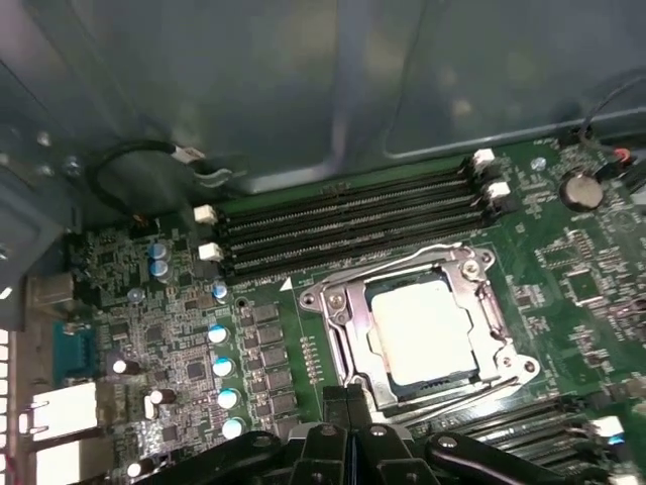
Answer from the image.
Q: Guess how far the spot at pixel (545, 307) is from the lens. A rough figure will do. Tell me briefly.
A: The spot at pixel (545, 307) appears at a camera distance of 20 cm.
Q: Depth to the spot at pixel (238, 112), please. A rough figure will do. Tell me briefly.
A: The spot at pixel (238, 112) appears at a camera distance of 16 cm.
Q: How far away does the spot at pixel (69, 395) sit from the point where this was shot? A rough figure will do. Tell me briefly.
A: The spot at pixel (69, 395) is at a depth of 15 cm.
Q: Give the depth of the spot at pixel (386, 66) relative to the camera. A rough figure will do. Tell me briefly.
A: Measured from the camera, the spot at pixel (386, 66) is 15 cm away.
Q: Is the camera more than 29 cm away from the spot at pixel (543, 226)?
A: no
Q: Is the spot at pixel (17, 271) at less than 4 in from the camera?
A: no
